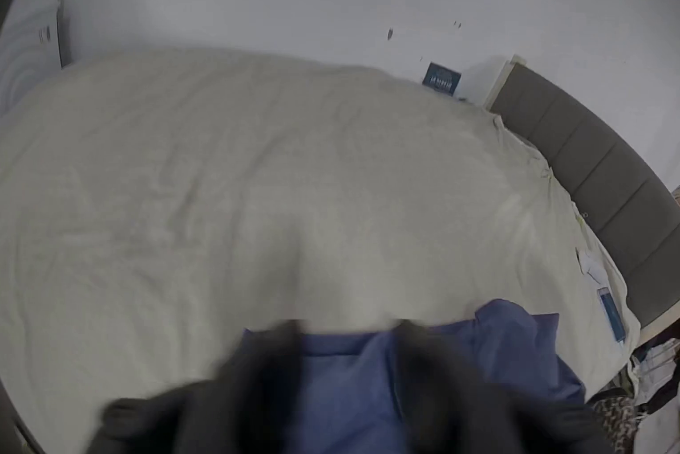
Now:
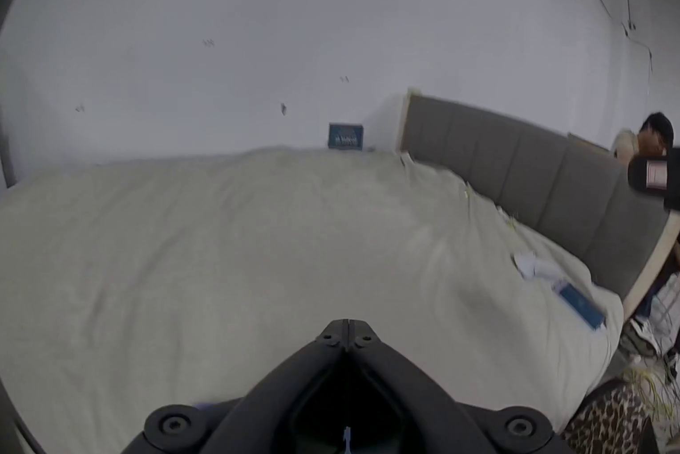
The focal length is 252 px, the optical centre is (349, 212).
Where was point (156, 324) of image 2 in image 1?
[270, 226]
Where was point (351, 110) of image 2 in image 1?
[454, 56]
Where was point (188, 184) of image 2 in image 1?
[289, 84]
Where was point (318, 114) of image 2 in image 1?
[422, 50]
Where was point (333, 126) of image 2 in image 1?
[433, 66]
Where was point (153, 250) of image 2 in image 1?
[260, 143]
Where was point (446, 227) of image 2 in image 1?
[532, 202]
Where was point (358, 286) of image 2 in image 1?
[466, 231]
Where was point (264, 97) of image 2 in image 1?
[373, 17]
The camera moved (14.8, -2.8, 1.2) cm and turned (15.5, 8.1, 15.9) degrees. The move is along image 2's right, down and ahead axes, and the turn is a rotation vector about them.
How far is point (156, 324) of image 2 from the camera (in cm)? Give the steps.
In image 1: (270, 226)
Lens distortion: too large to triangulate
Estimated depth ≈ 26.1 cm
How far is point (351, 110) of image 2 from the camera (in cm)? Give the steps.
In image 1: (454, 56)
Lens distortion: too large to triangulate
Estimated depth ≈ 115.7 cm
